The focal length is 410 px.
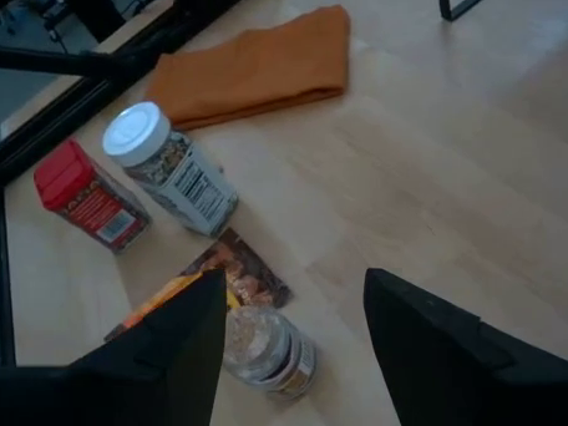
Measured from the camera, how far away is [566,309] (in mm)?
210

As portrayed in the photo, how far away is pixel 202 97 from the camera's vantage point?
0.403 meters

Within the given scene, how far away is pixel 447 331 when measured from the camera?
0.233 feet

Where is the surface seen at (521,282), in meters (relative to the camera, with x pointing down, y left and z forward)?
(0.037, -0.126, 0.224)

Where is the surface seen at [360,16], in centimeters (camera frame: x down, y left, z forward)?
(-19.3, -7.5, 40.4)

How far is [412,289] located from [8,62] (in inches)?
19.61

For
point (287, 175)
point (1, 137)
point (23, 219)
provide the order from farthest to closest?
point (1, 137) → point (23, 219) → point (287, 175)

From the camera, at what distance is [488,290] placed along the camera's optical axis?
8.97 inches

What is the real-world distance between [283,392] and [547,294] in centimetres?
14.7

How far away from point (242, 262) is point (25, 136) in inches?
16.10

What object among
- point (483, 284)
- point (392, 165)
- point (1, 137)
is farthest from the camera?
point (1, 137)

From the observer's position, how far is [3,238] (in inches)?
17.39

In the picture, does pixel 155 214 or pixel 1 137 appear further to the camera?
pixel 1 137

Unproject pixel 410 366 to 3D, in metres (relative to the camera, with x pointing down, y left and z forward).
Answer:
(0.031, -0.025, 0.082)

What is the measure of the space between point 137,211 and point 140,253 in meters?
0.037

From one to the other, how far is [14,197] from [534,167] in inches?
21.16

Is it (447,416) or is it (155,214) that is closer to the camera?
(447,416)

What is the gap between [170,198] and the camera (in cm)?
27.8

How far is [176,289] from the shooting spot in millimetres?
294

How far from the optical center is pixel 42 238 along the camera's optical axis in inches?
16.22

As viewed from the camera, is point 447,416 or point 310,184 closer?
point 447,416

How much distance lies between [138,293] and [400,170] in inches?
8.78

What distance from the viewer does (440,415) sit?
72mm
